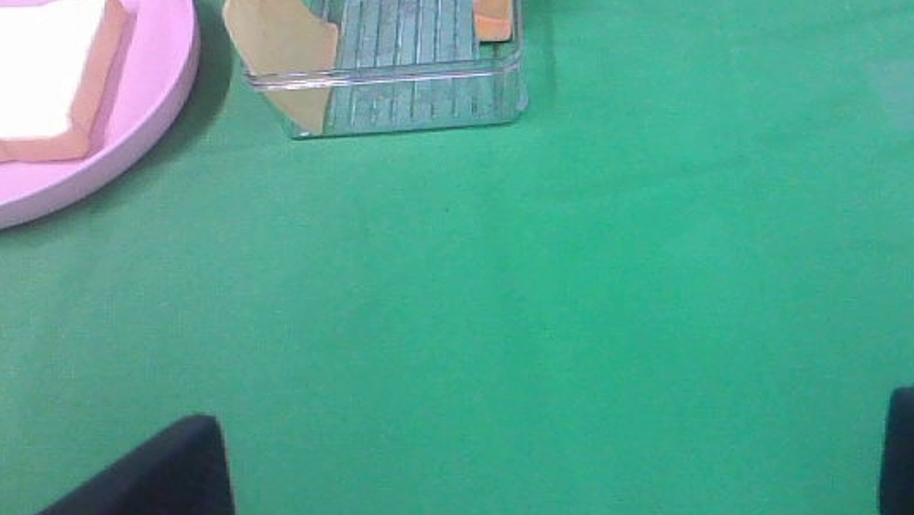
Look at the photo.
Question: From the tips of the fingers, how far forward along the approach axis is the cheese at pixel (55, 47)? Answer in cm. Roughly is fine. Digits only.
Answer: 36

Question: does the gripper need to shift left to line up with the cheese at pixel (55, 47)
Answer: yes

